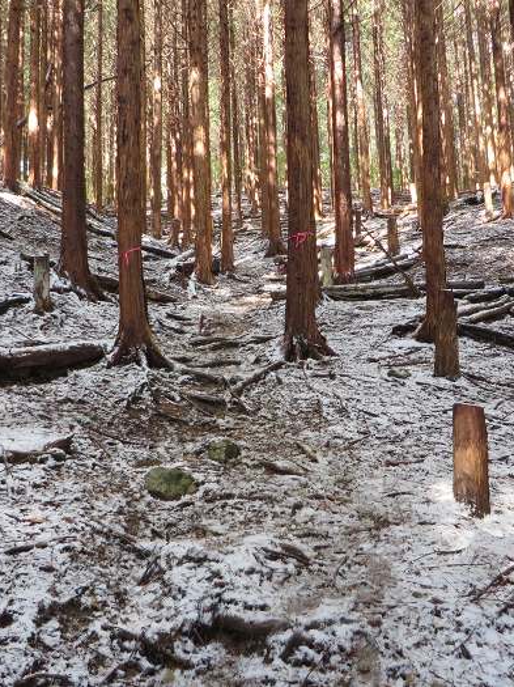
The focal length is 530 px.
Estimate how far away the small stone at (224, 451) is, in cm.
488.7
